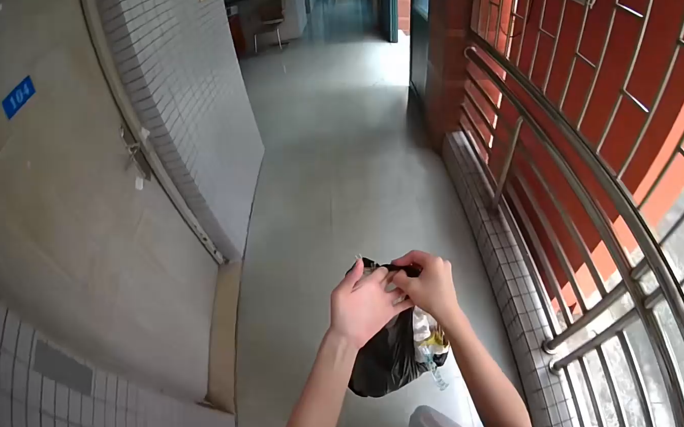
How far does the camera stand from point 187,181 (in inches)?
56.03

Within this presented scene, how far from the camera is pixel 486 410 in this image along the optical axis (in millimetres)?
329

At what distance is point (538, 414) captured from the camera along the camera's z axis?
1.009 m

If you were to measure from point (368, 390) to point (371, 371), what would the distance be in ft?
0.337

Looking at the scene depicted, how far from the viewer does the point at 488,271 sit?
161.0cm

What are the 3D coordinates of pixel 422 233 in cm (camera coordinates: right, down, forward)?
(53.4, 13.1, 203.0)

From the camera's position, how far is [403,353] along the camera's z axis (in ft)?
1.711

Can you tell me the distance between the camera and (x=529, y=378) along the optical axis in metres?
1.119

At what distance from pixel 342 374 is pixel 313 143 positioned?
2210mm

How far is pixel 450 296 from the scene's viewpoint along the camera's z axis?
0.387m

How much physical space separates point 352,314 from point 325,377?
0.315 feet

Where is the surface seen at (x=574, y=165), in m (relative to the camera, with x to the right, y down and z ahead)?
(0.842, -0.188, 0.905)

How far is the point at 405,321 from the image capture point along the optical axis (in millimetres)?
480

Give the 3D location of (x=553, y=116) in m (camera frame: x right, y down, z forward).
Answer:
(0.799, -0.389, 0.961)

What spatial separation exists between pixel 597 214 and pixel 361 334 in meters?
0.943

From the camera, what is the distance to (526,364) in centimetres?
116.1
